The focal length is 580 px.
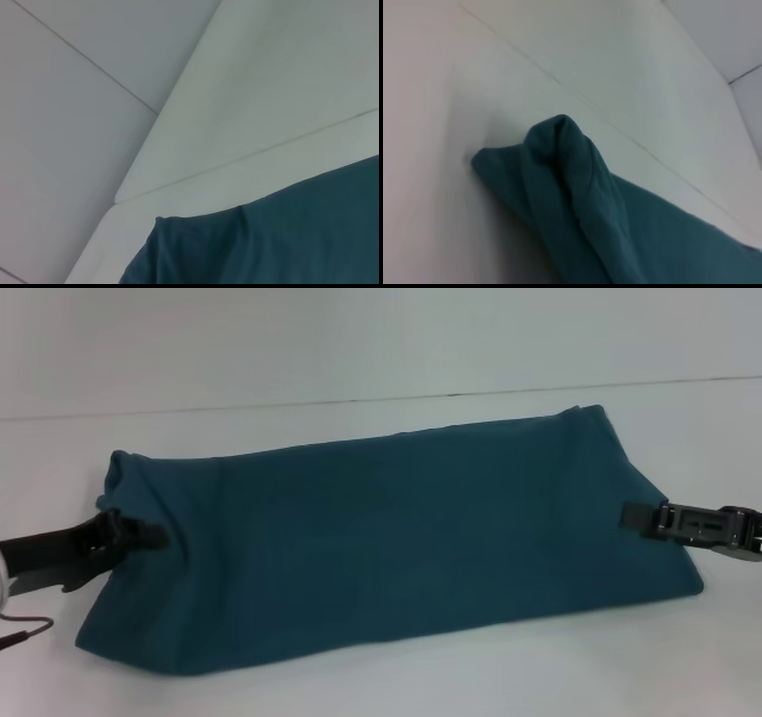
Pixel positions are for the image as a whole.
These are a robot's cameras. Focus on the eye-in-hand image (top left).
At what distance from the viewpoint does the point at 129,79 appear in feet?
3.609

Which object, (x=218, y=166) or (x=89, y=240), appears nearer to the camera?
(x=218, y=166)

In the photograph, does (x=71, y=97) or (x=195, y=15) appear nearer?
(x=71, y=97)

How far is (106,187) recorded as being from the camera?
1.035 metres

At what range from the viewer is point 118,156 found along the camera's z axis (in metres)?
1.059

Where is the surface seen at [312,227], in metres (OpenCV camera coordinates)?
(0.104, 0.072, 0.490)

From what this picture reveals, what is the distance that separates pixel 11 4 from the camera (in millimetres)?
1004

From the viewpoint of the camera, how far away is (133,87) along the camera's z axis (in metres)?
1.103

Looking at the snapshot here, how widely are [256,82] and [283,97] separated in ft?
0.356

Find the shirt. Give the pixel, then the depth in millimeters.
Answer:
(358, 254), 425 millimeters

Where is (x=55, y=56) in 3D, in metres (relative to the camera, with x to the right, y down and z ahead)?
(-0.236, -0.151, 1.029)

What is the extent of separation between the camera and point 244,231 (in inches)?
22.75

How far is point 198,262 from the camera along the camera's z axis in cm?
56.2

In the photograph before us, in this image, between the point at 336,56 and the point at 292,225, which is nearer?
the point at 292,225

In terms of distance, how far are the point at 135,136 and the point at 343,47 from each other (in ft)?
1.715

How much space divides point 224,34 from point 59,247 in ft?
1.584

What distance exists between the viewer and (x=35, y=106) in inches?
39.09

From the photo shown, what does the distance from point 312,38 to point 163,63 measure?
1.510 ft
